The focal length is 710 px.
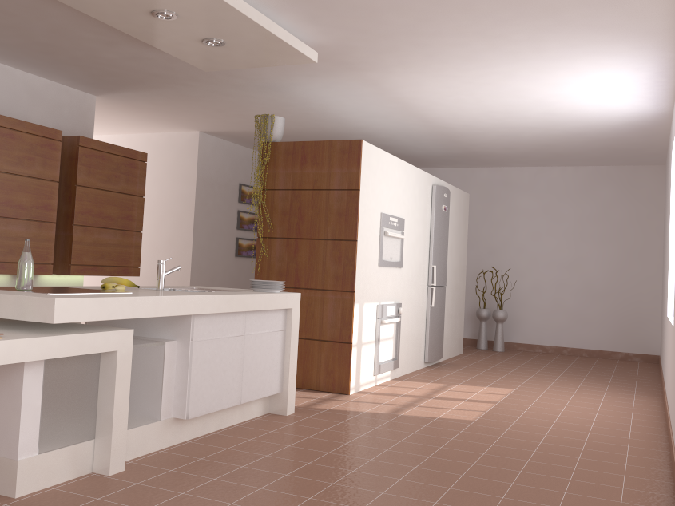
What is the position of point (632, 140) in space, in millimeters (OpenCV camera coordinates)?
(3144, -1198, 7558)

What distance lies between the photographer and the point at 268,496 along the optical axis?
119 inches

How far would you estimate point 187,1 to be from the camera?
3744mm

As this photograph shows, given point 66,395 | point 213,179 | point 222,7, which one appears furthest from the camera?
point 213,179

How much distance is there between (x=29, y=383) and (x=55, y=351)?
170mm

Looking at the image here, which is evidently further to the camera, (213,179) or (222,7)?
(213,179)

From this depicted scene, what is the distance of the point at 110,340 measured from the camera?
3.13 meters

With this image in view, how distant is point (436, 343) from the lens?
24.7 ft

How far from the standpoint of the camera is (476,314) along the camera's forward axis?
9565mm

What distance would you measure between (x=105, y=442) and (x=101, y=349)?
44 cm

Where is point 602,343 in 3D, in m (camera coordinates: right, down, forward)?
(3.42, 1.17, 9.21)

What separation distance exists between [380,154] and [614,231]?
4.61 metres

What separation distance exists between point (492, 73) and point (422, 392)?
8.48ft

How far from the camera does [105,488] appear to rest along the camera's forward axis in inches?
118

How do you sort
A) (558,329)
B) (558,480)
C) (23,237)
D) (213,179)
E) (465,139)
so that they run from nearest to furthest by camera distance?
(558,480), (23,237), (465,139), (213,179), (558,329)

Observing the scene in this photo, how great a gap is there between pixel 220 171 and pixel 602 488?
631 cm

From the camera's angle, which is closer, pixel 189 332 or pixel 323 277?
pixel 189 332

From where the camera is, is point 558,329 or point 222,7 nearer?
point 222,7

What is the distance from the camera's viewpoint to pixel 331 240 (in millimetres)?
5624

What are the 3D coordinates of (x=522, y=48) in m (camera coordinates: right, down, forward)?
(1.23, -1.36, 4.68)

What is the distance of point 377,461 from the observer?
12.0 feet

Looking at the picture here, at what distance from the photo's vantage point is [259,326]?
14.2 feet

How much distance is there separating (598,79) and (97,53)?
3.77 metres
